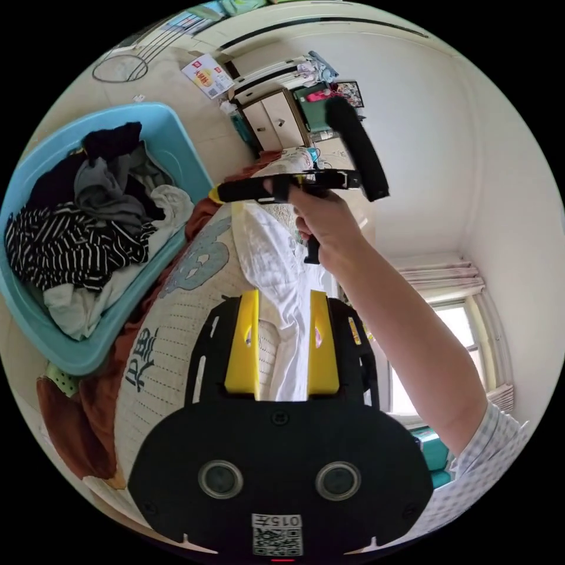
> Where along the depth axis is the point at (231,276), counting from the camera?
roughly 23.1 centimetres
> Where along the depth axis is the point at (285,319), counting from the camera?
roughly 30.3 centimetres
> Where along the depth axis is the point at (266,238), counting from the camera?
roughly 31.3 centimetres
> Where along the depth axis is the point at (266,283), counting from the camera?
roughly 28.3 centimetres
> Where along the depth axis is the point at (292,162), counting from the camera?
roughly 78.4 centimetres
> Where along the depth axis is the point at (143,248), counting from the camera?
roughly 33.2 centimetres
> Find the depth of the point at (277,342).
roughly 27.4 centimetres
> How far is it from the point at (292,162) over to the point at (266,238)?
roughly 78.4 centimetres
